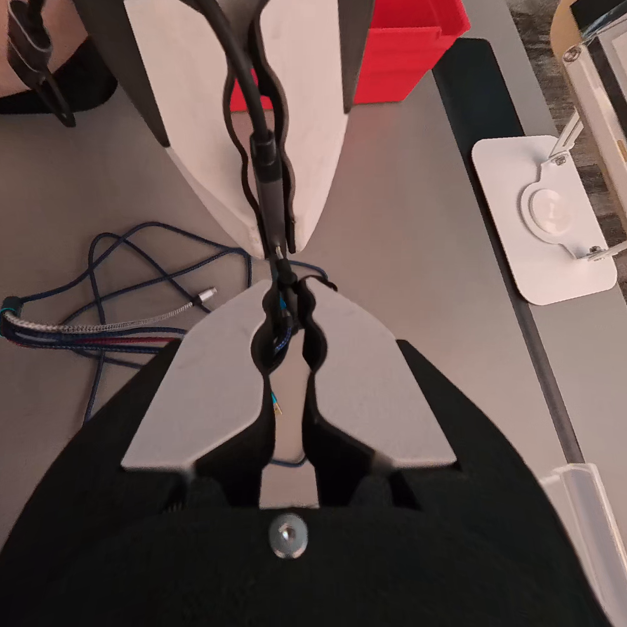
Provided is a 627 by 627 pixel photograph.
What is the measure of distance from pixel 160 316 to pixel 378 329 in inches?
9.79

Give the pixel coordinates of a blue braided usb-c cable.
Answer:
(283, 336)

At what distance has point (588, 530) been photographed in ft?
0.92

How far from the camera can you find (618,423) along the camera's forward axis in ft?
1.38

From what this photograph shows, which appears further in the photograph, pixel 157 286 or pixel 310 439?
pixel 157 286

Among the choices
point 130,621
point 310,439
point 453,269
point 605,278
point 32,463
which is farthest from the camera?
point 605,278

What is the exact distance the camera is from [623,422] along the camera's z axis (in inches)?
16.69

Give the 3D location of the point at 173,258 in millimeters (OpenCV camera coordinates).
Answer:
(-136, -53, 308)

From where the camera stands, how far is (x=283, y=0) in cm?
10.0

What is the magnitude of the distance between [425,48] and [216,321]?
38.7 centimetres

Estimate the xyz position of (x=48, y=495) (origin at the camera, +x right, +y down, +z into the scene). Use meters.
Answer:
(-0.047, 0.032, 0.057)

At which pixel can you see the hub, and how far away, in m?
[267,186], 0.109 m

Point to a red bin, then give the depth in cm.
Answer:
(407, 36), 31.3 cm

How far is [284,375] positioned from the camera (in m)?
0.32

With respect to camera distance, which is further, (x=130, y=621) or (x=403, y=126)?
(x=403, y=126)

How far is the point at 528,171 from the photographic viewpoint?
1.500ft

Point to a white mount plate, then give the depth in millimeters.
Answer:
(540,216), 436 millimeters

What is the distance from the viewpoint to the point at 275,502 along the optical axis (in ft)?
0.97

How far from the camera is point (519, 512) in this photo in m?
0.06

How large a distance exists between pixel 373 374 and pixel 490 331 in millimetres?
361

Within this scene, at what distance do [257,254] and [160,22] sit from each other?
8.1cm
